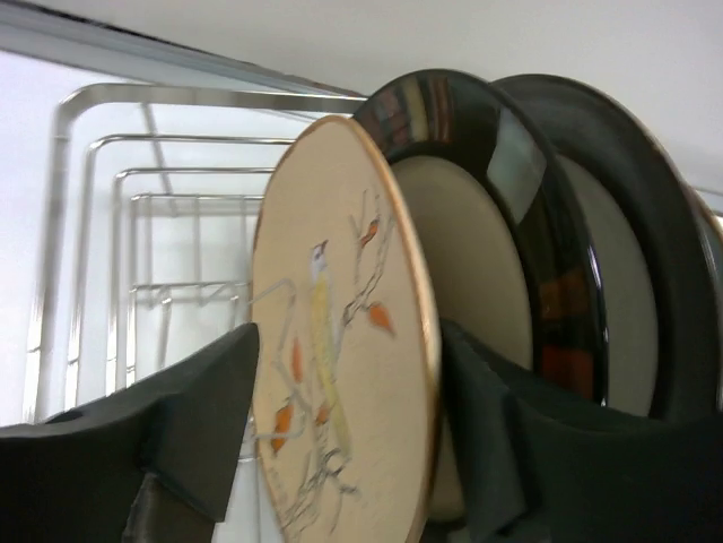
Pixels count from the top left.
Tell which is farther away: the spot at (177, 192) or the black-rimmed cream plate at (497, 192).
1. the black-rimmed cream plate at (497, 192)
2. the spot at (177, 192)
Answer:
2
Report the depth value at the spot at (266, 196).
1. 25 centimeters
2. 16 centimeters
Answer:
1
What's the range from the camera to the glossy dark plate at (650, 226)?
1. 7 centimeters
2. 13 centimeters
Answer:
2
If you measured from the camera, would the tan bird plate at (339, 339) or the spot at (576, 104) be closer?
1. the spot at (576, 104)
2. the tan bird plate at (339, 339)
Answer:
1
